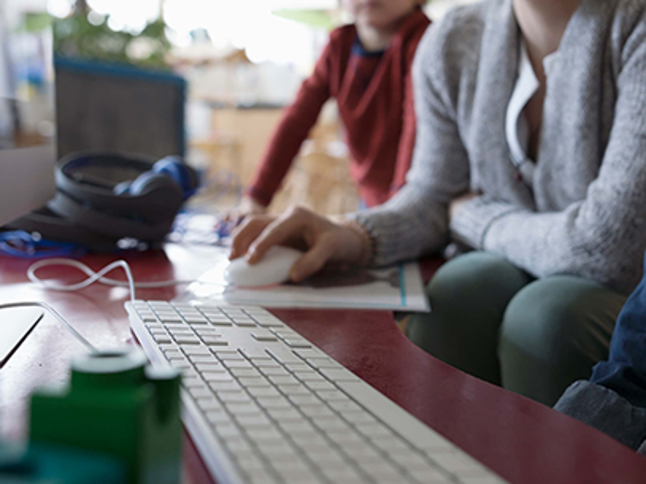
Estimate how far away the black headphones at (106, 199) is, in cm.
97.9
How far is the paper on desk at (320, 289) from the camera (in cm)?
78.1
